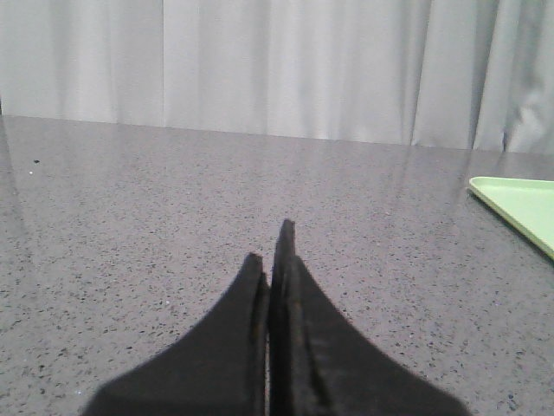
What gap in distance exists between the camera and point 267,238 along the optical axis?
0.370m

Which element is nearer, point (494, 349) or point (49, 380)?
point (49, 380)

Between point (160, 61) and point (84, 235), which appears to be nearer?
point (84, 235)

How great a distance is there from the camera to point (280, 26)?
0.693 metres

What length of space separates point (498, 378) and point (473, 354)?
19mm

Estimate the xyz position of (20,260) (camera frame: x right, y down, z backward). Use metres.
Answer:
(-0.187, 0.052, -0.311)

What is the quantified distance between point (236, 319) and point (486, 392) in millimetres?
197

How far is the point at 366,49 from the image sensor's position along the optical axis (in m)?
0.702

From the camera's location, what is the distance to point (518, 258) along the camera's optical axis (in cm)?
36.6

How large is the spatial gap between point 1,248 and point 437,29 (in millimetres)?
652

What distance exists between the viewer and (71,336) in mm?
240

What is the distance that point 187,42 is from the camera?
70.4 centimetres

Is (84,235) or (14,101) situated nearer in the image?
(84,235)

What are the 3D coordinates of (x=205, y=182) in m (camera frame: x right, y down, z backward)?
(-0.084, -0.007, -0.496)

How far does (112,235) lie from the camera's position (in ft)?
1.171

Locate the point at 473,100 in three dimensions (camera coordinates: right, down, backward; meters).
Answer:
(0.331, -0.149, -0.722)

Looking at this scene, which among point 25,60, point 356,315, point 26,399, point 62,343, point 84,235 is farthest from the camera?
point 25,60

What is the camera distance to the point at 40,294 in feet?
0.902

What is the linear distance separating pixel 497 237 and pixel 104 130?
1.945ft

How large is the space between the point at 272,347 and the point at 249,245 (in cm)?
25.5

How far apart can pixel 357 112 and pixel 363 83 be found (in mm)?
49

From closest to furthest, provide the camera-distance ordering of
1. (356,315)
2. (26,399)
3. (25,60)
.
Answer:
(26,399), (356,315), (25,60)

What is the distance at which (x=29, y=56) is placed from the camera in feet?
2.366
